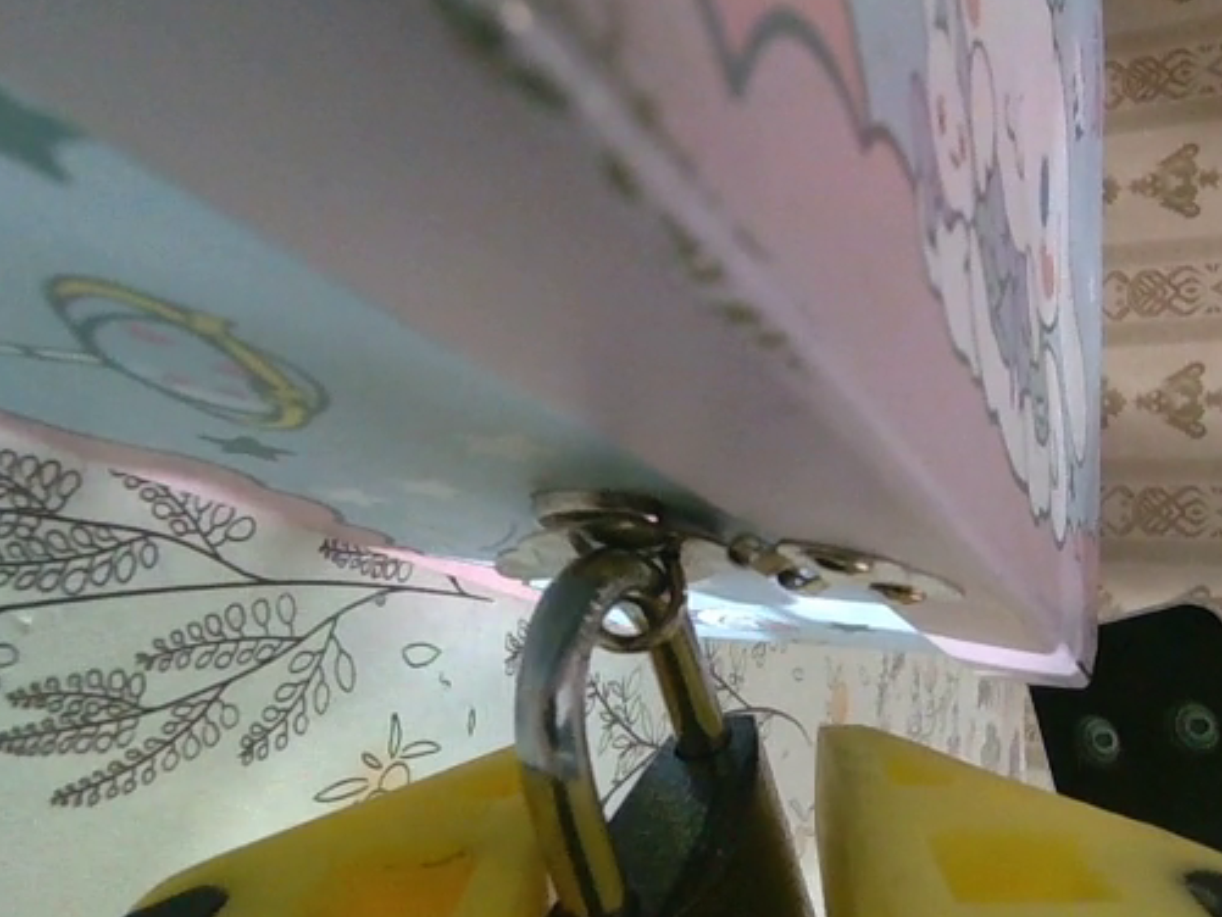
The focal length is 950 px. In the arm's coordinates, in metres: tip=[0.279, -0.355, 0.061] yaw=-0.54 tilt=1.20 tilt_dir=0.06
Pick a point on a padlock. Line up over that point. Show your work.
Padlock: at (703, 857)
Where the gripper would land: (373, 740)
Gap right in the picture ≈ -0.022 m (measured parallel to the ground, though from here the point appears right of the landing spot)
Gap up in the picture ≈ 0.000 m
Picture right, in the arm's axes = (cos(yaw), sin(yaw)) = (cos(-0.54), sin(-0.54)) = (0.858, -0.514)
Picture up, in the arm's axes = (-sin(yaw), cos(yaw)) = (0.514, 0.858)
Move = gap right · picture right + gap up · picture up = -0.022 · (0.858, -0.514) + 0.000 · (0.514, 0.858) = (-0.019, 0.011) m
Goal = tip + move = (0.279, -0.355) + (-0.019, 0.011) = (0.260, -0.344) m
Length of the move = √((-0.019)² + 0.011²) = 0.022 m
Lined up before moving (within 0.02 m)? 0.022 ≥ 0.02, so no
